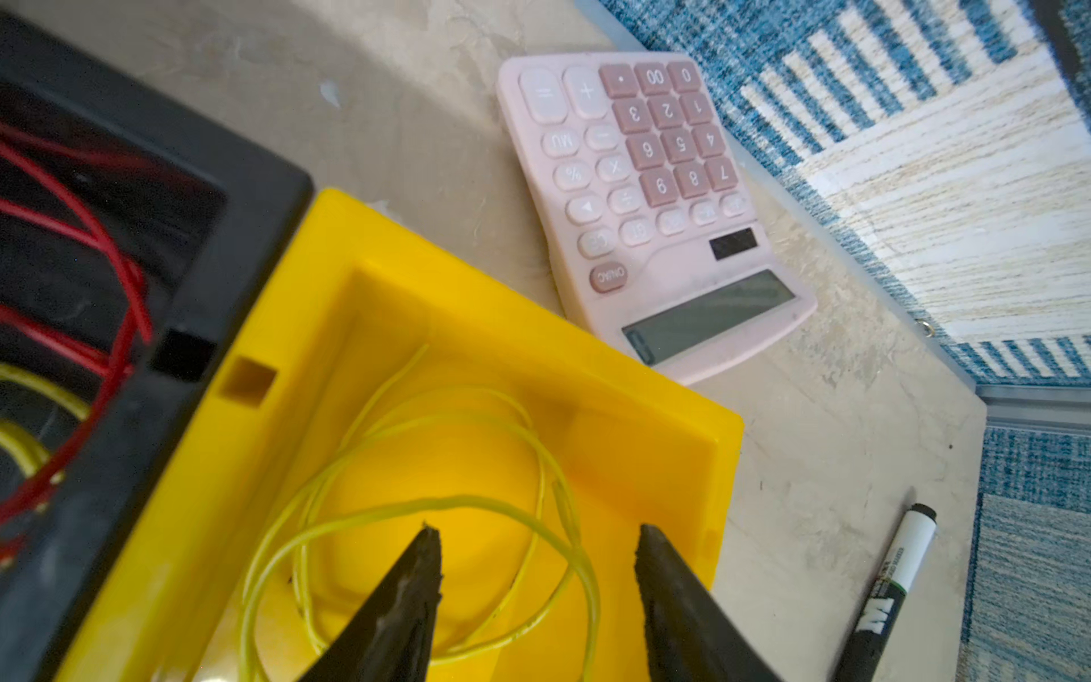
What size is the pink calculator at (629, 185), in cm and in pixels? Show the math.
Physical size ≈ 14.5 cm
Edges: (562, 54), (723, 369)
Size in pixels = √((723 - 562)² + (369 - 54)²) = 354 px
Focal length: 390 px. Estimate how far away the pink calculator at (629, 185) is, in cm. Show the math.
Distance = focal length · physical size / size in pixels = 390 · 14.5 / 354 = 16.0 cm
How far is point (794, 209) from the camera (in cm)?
26.8
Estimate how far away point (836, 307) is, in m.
0.268
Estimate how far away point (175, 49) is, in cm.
12.2
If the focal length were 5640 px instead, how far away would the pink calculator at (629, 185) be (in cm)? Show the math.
Distance = focal length · physical size / size in pixels = 5640 · 14.5 / 354 = 231.0 cm
